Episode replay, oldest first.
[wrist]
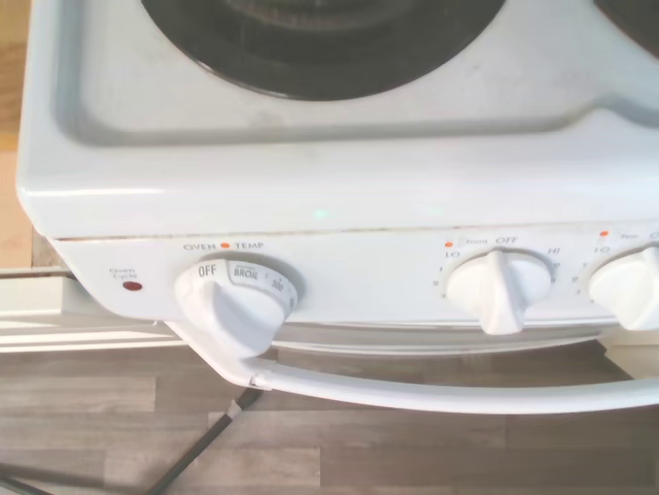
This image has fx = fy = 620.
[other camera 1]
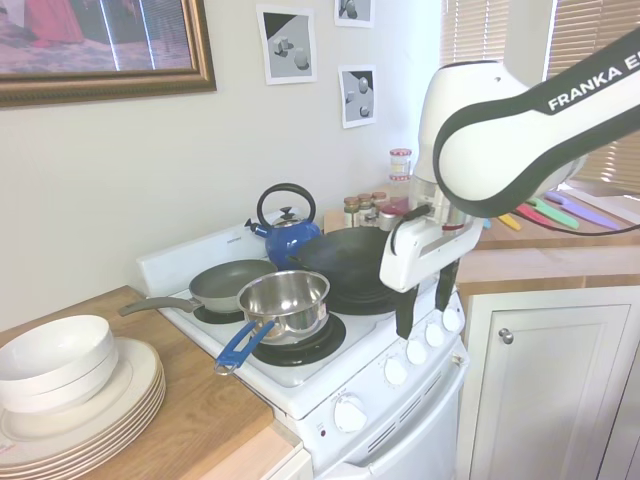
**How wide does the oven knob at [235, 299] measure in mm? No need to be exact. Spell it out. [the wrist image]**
fifty-seven millimetres

